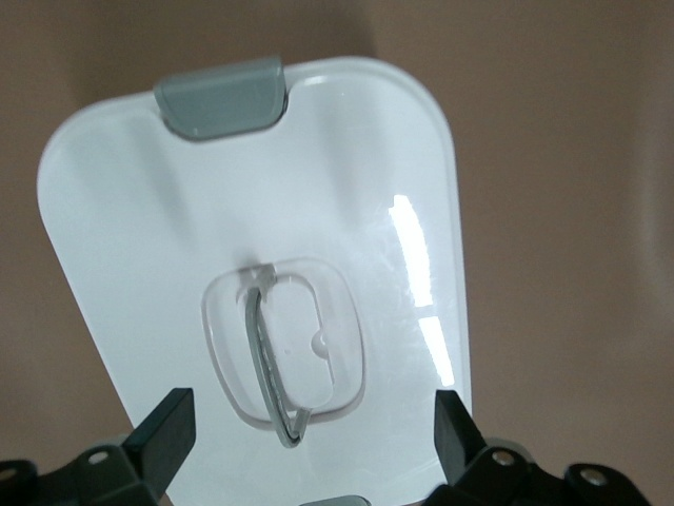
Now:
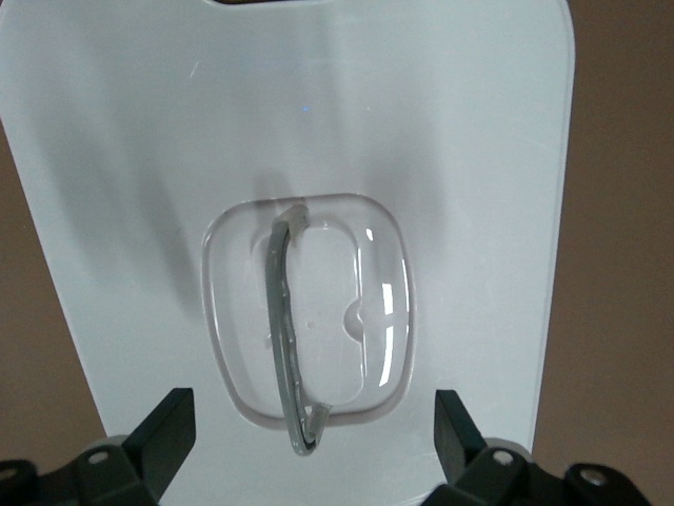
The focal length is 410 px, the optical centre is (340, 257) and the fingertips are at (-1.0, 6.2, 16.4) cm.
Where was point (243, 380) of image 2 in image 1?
[242, 395]
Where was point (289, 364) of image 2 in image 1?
[270, 384]
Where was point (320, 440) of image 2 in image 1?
[304, 435]
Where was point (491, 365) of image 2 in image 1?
[426, 366]
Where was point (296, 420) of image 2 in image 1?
[280, 423]
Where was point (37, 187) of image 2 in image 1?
[71, 264]
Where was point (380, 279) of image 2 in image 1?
[335, 314]
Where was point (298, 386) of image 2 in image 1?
[280, 398]
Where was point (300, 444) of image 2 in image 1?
[286, 440]
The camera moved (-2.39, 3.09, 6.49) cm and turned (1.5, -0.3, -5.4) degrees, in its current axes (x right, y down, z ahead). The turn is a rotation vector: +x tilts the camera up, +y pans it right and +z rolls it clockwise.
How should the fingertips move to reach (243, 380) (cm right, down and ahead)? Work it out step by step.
Match in image 1: (242, 395)
Lens distortion: small
Without the rotation = (242, 395) rotated by (-1.5, 0.3, 5.4) degrees = (230, 397)
Shift in y = 397 - 380 = 17 px
Pixels from centre = 397 - 257 = 140 px
Depth = (focal length * move down - pixels from centre * move ahead) / shift = (410 * 3.09 - 140 * 6.49) / 17 = (1266.9 - 908.6) / 17 = 358.3 / 17 = 21.1 cm
Right of the camera = (x - centre x) * depth / focal length = (243 - 340) * 21.1 / 410 = -5.0 cm
Down from the camera = (y - centre y) * depth / focal length = (380 - 257) * 21.1 / 410 = 6.3 cm
From the fingertips = (right, down, depth) - fingertips = (-5.0, 6.3, 21.1) - (-1.0, 6.2, 16.4) = (-4.0, 0.1, 4.7) cm
Would closing now pinch that exact spot? no
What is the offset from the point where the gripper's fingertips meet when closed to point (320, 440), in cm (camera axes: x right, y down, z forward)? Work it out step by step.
Match in image 1: (304, 435)
Lens distortion: small
Without the rotation = (304, 435) rotated by (-1.5, 0.3, 5.4) degrees = (288, 444)
Shift in x = 288 - 320 = -32 px
Pixels from centre = 288 - 340 = -52 px
Depth = (focal length * move right - pixels from centre * move ahead) / shift = (410 * (-2.39) - (-52) * 6.49) / (-32) = (-979.9 - (-337.48)) / (-32) = -642.42 / (-32) = 20.1 cm
Right of the camera = (x - centre x) * depth / focal length = (320 - 340) * 20.1 / 410 = -1.0 cm
Down from the camera = (y - centre y) * depth / focal length = (440 - 257) * 20.1 / 410 = 9.0 cm
From the fingertips = (right, down, depth) - fingertips = (-1.0, 9.0, 20.1) - (-1.0, 6.2, 16.4) = (0.0, 2.8, 3.7) cm
Would closing now pinch that exact spot? no
